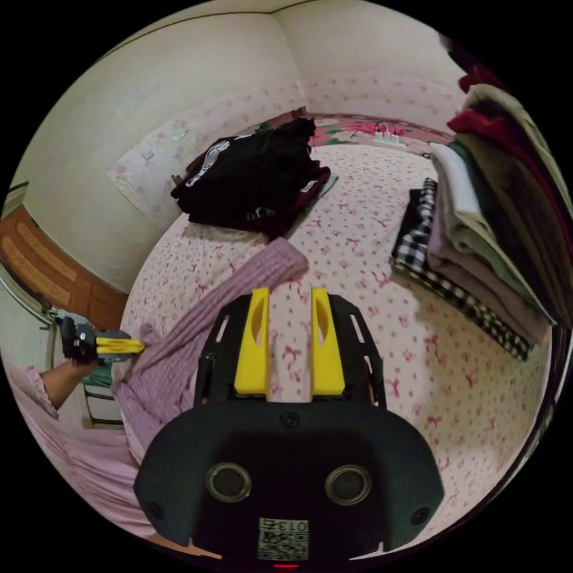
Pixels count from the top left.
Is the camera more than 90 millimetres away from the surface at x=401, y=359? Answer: yes
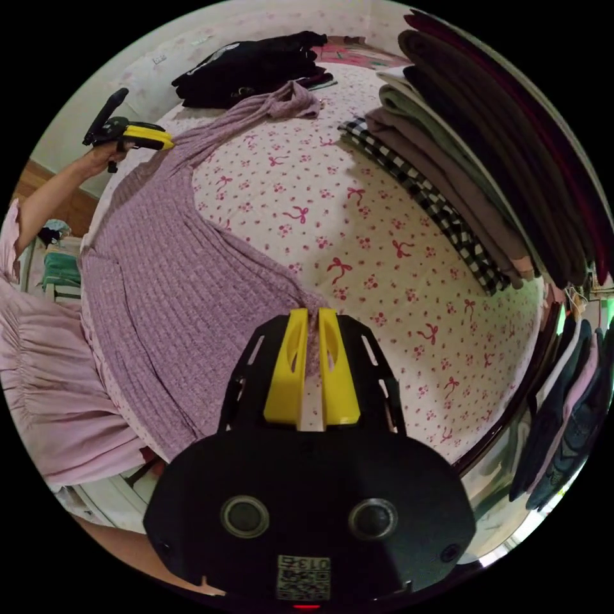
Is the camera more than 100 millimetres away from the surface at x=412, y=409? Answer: yes
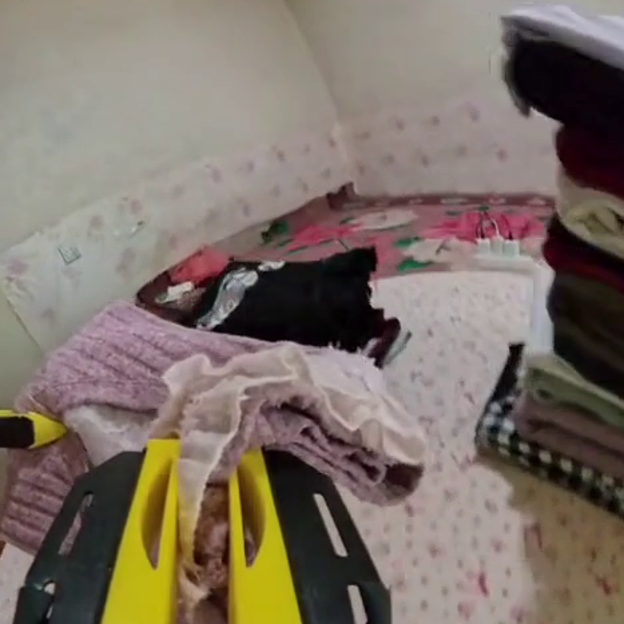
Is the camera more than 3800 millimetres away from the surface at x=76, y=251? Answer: no
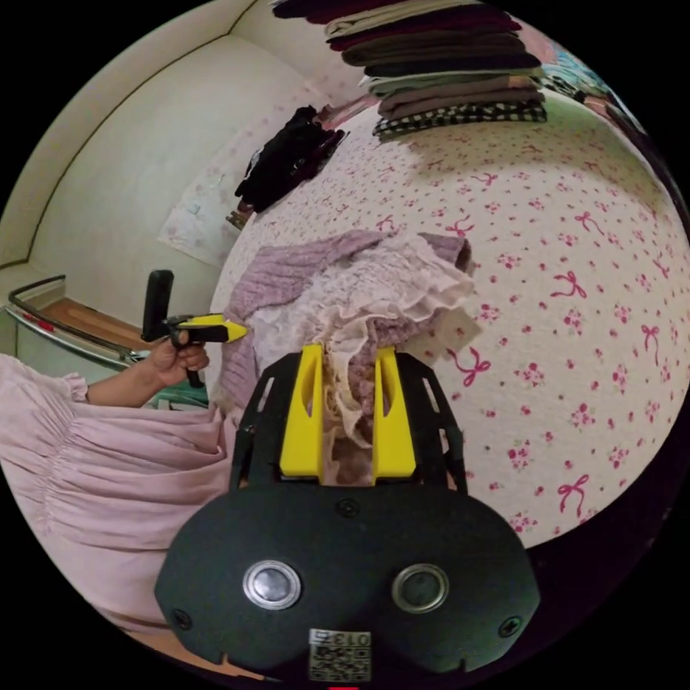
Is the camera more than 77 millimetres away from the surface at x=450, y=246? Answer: yes
